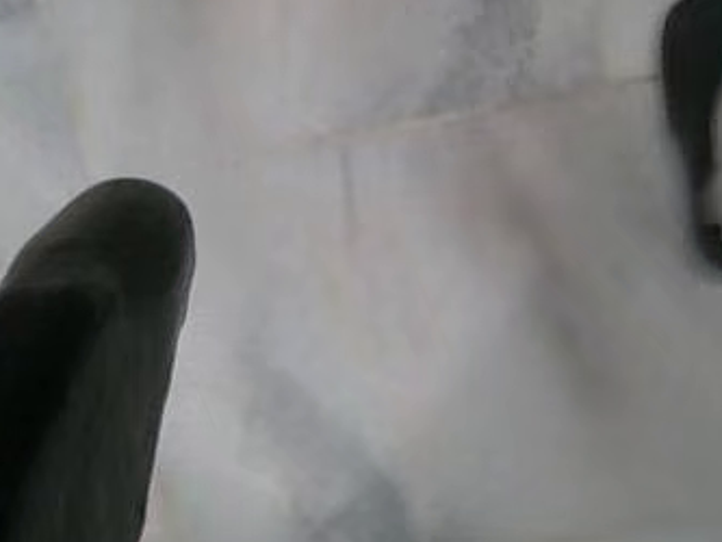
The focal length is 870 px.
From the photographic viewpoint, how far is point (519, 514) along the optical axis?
672mm

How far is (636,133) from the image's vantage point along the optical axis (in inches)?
23.15

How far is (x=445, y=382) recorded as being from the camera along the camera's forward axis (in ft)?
2.152

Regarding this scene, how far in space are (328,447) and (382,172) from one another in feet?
0.712

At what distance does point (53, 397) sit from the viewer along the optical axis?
0.223 ft

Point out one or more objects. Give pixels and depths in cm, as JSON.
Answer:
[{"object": "pale marble floor", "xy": [363, 102], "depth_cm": 62.3}]

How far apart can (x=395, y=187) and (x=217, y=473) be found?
0.267 metres

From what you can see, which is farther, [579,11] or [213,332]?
[213,332]

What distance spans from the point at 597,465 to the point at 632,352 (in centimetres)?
9.1

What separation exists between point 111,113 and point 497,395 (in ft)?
1.163

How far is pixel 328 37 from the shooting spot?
0.617 metres

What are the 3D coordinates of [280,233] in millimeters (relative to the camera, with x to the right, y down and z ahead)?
(-59, -28, 648)

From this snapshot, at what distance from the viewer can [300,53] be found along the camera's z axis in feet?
2.016

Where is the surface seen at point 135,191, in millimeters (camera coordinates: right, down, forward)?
(-27, -9, 104)

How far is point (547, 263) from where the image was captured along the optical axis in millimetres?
629

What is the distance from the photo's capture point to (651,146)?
1.929 ft
